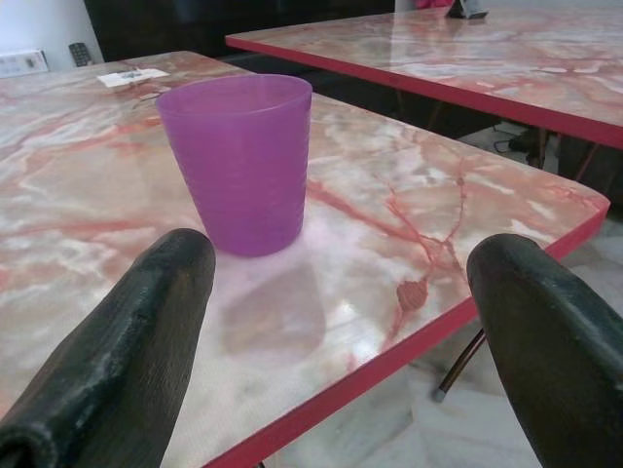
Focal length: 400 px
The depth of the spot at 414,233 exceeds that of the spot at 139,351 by 159 millimetres.
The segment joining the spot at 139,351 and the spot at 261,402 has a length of 89 millimetres.
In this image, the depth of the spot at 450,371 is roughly 878 millimetres.
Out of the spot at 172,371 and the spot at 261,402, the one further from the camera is the spot at 261,402.
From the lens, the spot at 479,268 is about 97 millimetres away.
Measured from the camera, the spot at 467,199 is 247 millimetres away.
